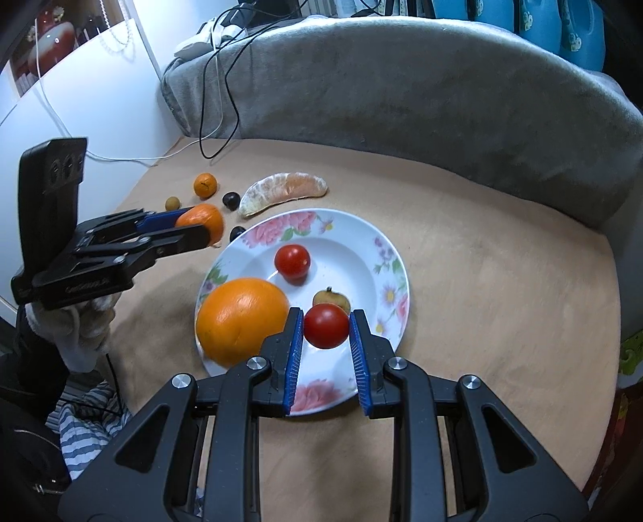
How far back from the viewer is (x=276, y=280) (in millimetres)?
229

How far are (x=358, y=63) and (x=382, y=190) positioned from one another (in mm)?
157

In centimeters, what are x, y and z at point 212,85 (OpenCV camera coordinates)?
(-19.8, -30.2, 33.7)

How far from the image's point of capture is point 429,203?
250 mm

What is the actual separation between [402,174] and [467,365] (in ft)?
0.75

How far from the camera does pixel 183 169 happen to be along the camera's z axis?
1.345ft

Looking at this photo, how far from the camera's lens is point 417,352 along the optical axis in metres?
0.17

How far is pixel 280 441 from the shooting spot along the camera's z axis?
0.466ft

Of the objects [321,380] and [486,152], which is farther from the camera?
[486,152]

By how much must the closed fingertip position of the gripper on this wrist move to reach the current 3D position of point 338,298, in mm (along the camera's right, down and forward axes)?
(11, -3, 56)

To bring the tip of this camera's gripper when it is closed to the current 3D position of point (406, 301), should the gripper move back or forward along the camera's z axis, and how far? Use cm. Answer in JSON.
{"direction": "forward", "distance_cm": 3.3}

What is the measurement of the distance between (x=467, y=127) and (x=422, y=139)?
0.06m

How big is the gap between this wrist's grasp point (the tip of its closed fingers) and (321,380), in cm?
5.6

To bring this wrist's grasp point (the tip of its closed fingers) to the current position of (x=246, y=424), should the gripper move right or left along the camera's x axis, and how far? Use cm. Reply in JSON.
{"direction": "left", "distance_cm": 2.0}

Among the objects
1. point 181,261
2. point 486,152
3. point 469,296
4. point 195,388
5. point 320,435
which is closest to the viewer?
point 195,388

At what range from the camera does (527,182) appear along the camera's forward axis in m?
0.21

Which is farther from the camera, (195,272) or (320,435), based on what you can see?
(195,272)

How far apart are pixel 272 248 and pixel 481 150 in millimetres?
259

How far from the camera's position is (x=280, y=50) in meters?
0.24

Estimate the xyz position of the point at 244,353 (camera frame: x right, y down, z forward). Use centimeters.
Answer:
(-4.9, 6.3, 14.2)

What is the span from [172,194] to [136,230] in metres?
0.23

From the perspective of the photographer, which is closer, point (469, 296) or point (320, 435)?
point (320, 435)

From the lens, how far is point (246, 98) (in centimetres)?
33.8

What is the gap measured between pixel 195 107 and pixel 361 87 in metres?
0.36

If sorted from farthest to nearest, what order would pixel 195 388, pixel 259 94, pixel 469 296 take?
pixel 259 94
pixel 469 296
pixel 195 388

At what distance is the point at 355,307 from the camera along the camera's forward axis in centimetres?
19.5

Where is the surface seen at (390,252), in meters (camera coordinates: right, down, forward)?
(0.053, -0.001, 0.190)
